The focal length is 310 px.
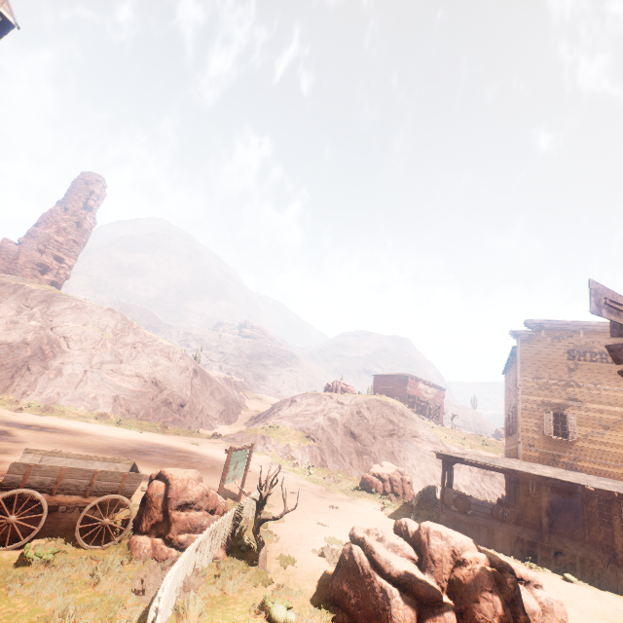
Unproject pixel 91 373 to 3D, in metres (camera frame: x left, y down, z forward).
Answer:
(23.17, 6.52, 32.88)

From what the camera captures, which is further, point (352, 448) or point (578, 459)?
point (352, 448)

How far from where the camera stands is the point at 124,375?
114ft

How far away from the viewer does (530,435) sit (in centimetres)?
1827

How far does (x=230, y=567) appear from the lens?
24.8 ft

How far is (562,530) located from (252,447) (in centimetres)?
1913

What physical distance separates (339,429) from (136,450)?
19719mm

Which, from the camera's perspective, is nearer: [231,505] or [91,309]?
[231,505]

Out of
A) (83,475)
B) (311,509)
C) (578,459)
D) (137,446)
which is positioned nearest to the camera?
(83,475)

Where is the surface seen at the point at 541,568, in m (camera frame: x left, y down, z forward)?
(-9.62, 10.76, 13.02)

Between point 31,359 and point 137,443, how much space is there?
1977 centimetres

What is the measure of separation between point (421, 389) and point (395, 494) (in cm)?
3373

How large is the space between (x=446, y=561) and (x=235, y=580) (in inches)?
185

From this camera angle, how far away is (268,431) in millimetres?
30859

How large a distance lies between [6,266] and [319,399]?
5852cm

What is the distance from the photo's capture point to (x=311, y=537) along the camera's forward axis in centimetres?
1098

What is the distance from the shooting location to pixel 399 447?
31391 millimetres

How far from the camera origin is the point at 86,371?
3272 centimetres

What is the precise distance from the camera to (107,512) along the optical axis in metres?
7.48

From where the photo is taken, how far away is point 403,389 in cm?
5156

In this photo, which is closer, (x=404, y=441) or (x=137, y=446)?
(x=137, y=446)

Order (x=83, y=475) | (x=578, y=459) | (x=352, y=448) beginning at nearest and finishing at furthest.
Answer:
(x=83, y=475), (x=578, y=459), (x=352, y=448)

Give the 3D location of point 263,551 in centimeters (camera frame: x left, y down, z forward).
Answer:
(126, 629, 816)
